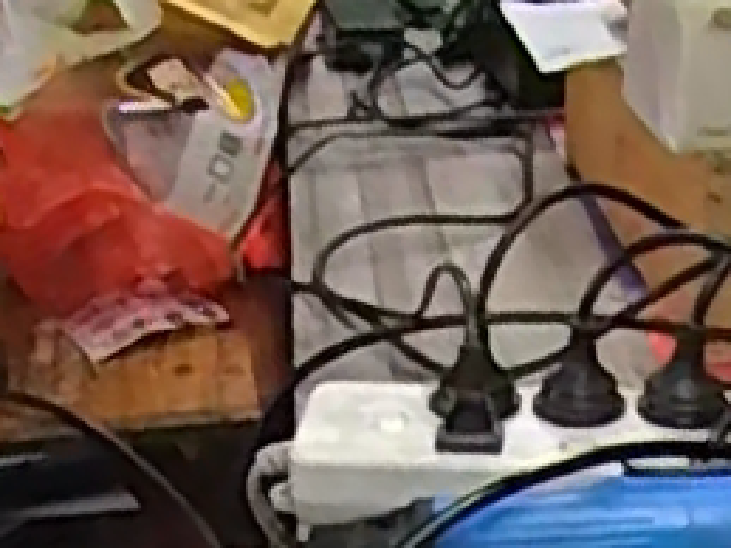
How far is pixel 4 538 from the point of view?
1709 millimetres

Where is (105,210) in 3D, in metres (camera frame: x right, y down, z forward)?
(-0.162, -0.040, 1.050)

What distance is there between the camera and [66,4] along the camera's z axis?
0.971 m

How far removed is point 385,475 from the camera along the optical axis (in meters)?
0.626

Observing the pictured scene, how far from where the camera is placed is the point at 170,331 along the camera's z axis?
1.021 meters

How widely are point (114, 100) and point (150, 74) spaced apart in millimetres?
27

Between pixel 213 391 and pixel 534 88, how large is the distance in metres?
0.272

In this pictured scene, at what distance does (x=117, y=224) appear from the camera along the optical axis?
1068 millimetres

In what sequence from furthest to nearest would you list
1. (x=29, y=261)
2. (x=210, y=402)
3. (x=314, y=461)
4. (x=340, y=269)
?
(x=29, y=261) → (x=210, y=402) → (x=340, y=269) → (x=314, y=461)

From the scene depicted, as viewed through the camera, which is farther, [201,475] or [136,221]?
[201,475]

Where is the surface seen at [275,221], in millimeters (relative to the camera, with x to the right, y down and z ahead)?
(-55, -32, 1017)

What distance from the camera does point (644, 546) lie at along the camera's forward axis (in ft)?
1.866

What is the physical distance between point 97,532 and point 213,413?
0.806m

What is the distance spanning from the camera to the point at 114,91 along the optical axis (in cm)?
101.3

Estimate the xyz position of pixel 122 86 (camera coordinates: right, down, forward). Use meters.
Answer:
(-0.147, -0.114, 1.017)

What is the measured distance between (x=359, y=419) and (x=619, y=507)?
0.122m

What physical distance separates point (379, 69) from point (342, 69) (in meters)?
0.025

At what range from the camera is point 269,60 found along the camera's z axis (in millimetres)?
1069

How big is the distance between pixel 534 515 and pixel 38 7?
0.500 m

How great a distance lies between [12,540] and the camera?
1.710m

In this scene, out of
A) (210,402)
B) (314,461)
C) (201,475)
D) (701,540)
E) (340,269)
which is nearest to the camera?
(701,540)

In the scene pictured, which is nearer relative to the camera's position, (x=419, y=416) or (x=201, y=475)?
(x=419, y=416)
